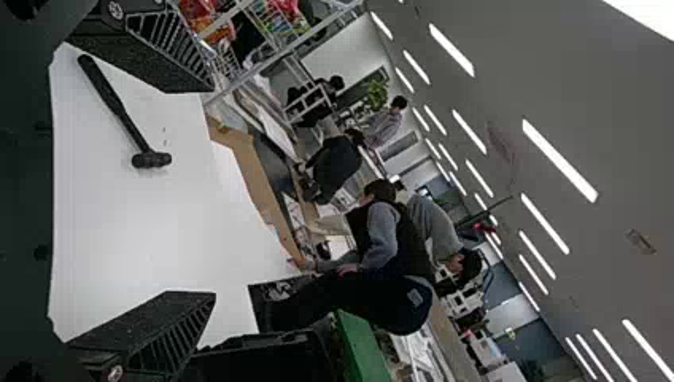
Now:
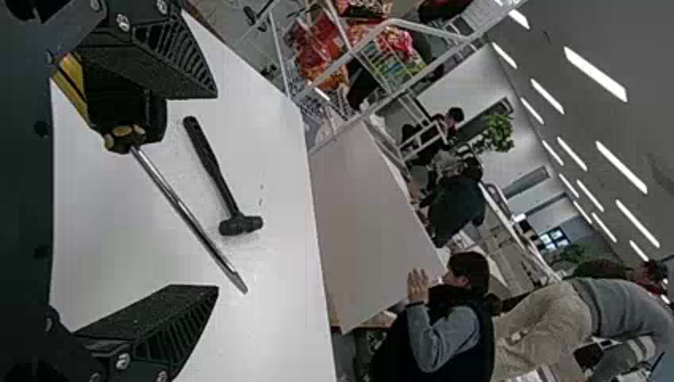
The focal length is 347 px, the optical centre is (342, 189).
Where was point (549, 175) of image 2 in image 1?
[418, 140]
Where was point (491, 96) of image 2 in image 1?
[370, 64]
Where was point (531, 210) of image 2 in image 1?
[404, 171]
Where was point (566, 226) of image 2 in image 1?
[431, 185]
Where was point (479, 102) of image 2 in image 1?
[359, 70]
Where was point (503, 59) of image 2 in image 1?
[380, 29]
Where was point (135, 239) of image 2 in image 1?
[56, 163]
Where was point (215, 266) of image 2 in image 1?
[133, 192]
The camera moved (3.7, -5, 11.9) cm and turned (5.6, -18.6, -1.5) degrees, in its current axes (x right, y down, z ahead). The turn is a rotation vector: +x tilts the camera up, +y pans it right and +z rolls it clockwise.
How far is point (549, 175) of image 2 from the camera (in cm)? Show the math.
In image 1: (418, 140)
Lens distortion: small
With the camera's turn undone = (418, 140) rotated by (-5.6, 18.6, 1.5) degrees = (550, 174)
Disparity in x = 550 - 549 = 1 px, too small to triangulate
Depth by eye: about 711.4 cm
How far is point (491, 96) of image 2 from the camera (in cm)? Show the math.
In image 1: (370, 64)
Lens distortion: small
With the camera's turn undone = (370, 64) rotated by (-5.6, 18.6, 1.5) degrees = (491, 95)
Disparity in y = 95 - 96 = -1 px, too small to triangulate
Depth by eye: about 664.6 cm
